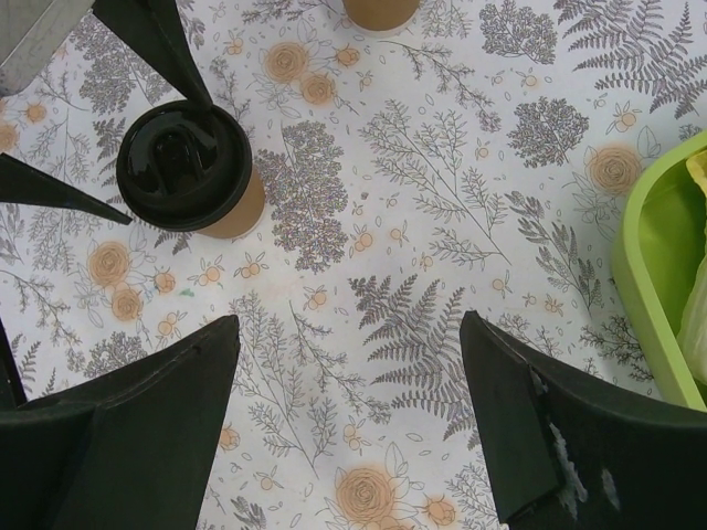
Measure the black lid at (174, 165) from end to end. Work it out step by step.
True size ≈ 8.2 cm
Opposite edges: (117, 165), (251, 165)
Size in the image = 251 - 117 = 134 px
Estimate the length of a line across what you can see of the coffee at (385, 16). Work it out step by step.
True size ≈ 5.4 cm
Opposite edges: (348, 16), (412, 16)
Size in the image = 412 - 348 = 64 px
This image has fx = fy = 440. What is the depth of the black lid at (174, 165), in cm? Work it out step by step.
Distance = focal length × true size / size in the image = 440 × 8.2 / 134 = 26.9 cm
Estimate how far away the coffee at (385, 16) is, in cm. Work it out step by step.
Distance = focal length × true size / size in the image = 440 × 5.4 / 64 = 37.1 cm
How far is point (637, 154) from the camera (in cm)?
33.3
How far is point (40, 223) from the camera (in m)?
0.40
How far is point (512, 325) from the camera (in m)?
0.33
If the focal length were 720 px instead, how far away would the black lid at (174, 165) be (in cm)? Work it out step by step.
Distance = focal length × true size / size in the image = 720 × 8.2 / 134 = 44.1 cm
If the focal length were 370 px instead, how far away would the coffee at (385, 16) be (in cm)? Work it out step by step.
Distance = focal length × true size / size in the image = 370 × 5.4 / 64 = 31.2 cm
